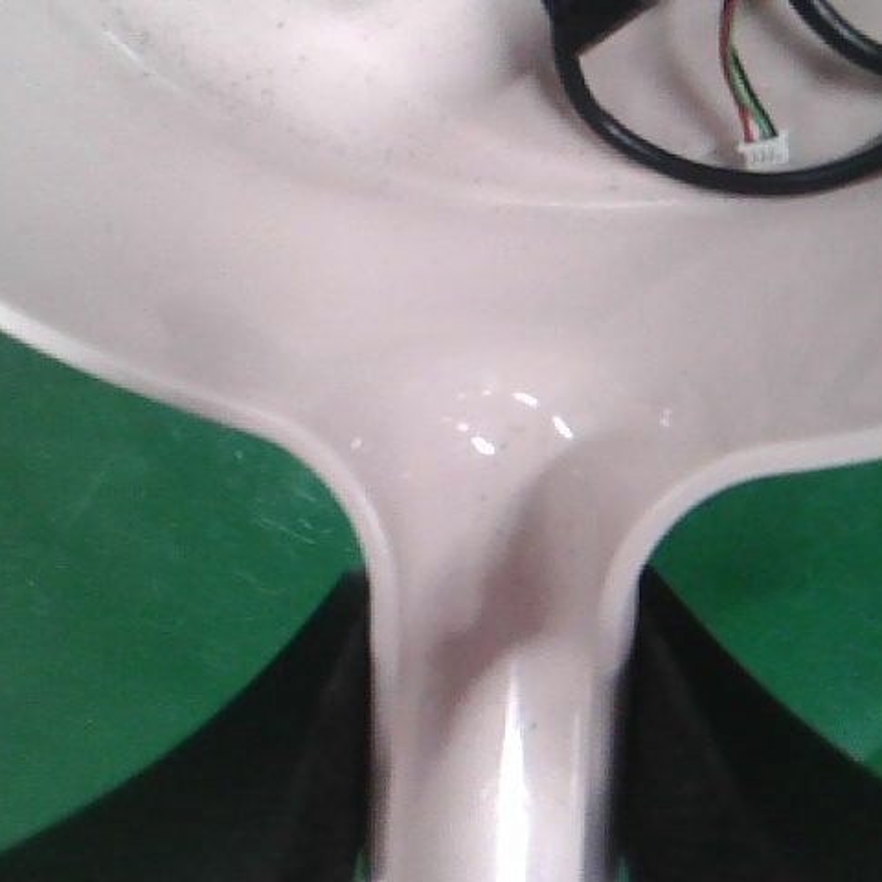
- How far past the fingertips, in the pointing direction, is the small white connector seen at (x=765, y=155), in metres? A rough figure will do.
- Looks like 0.05 metres.
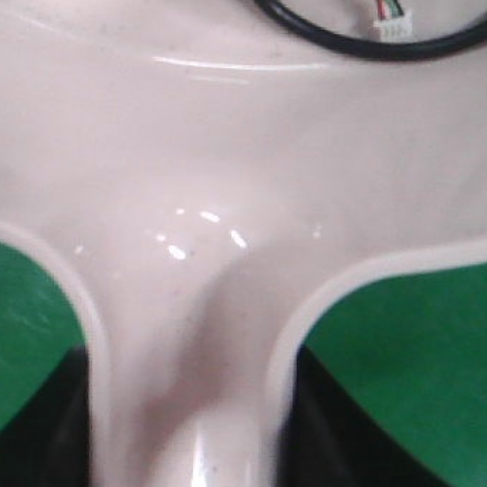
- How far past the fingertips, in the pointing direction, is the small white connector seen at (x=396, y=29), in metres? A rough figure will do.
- Looks like 0.05 metres.
